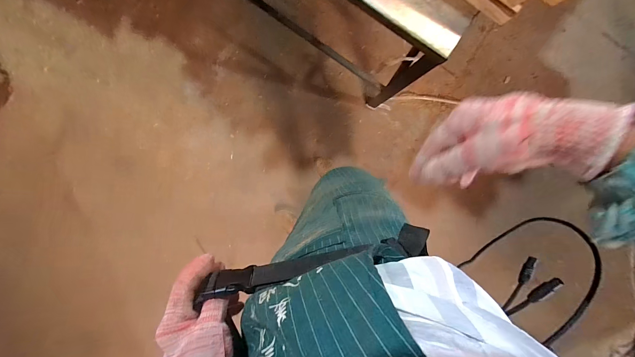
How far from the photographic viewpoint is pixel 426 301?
22.7 cm

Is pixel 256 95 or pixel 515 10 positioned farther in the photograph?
pixel 256 95

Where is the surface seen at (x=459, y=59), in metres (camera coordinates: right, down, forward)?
(0.601, -0.506, 1.161)

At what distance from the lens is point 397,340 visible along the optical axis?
6.07 inches

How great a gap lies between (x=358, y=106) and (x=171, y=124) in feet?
2.582

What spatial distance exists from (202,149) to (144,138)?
0.778 ft

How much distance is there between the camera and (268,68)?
1137 millimetres

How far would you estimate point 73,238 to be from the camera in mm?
1230

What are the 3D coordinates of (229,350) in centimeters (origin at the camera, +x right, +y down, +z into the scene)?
(-9.1, 17.7, 28.1)

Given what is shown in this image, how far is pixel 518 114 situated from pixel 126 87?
135.2cm

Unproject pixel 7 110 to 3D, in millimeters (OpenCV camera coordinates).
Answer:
(-1244, -274, 1095)

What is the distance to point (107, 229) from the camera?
4.082 feet

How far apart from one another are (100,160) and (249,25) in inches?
33.36

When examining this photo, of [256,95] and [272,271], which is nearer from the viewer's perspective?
[272,271]

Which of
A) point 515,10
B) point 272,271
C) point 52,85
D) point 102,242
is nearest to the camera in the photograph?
point 272,271

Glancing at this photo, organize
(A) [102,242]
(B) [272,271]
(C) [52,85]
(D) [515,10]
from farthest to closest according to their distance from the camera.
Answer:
(A) [102,242] > (C) [52,85] > (D) [515,10] > (B) [272,271]

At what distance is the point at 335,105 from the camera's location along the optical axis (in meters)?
1.146

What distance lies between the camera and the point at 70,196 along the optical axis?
1160 millimetres

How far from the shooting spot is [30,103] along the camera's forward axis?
3.562 feet

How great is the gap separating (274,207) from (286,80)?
54.4cm

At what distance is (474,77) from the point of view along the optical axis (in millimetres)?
1165

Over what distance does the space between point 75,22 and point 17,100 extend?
15.12 inches
